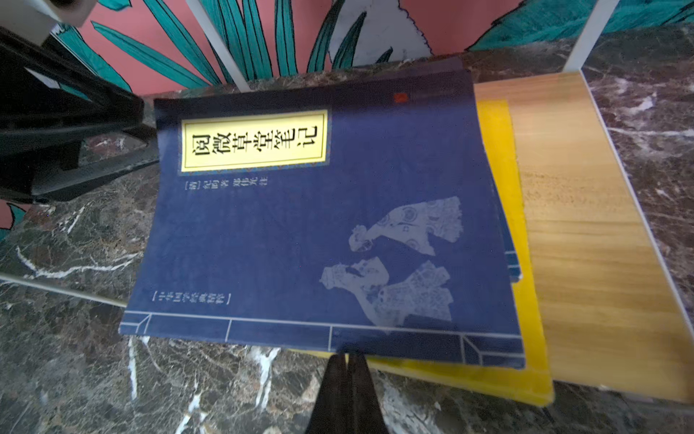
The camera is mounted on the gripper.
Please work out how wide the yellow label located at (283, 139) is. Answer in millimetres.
about 31mm
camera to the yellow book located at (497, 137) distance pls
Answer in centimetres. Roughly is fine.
about 13cm
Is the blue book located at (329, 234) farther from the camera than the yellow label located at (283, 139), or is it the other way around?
the yellow label
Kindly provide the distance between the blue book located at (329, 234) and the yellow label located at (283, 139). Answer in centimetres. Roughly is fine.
about 6cm
